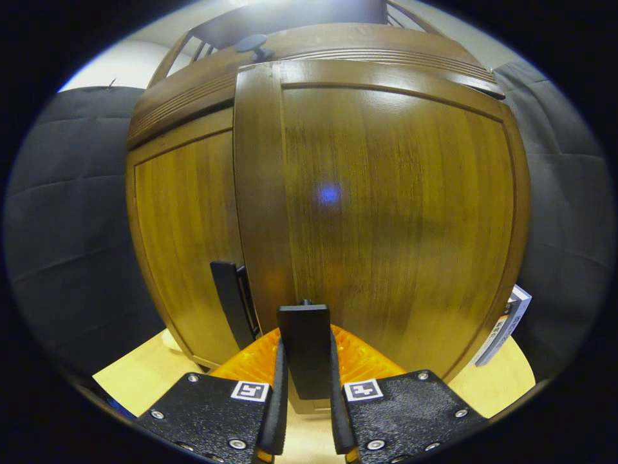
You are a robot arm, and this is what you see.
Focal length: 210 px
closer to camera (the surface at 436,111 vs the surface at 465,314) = surface at 436,111
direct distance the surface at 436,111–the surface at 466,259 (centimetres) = 14.2
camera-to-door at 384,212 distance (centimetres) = 14.6
